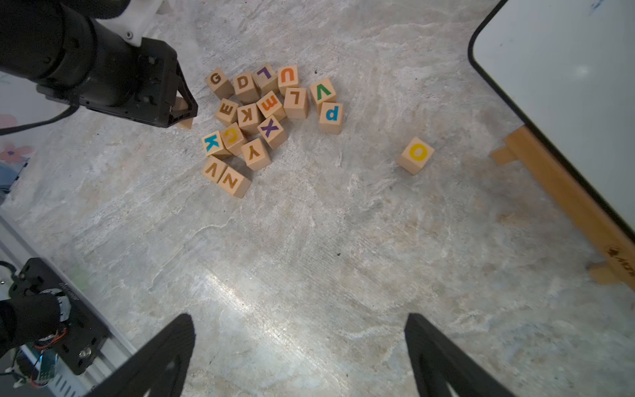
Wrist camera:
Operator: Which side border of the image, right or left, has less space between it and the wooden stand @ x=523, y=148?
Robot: Right.
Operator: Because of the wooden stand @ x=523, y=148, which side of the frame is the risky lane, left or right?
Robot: Right.
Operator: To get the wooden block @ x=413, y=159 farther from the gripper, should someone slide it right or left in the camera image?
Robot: Right.
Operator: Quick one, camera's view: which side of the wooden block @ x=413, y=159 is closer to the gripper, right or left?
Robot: Left.
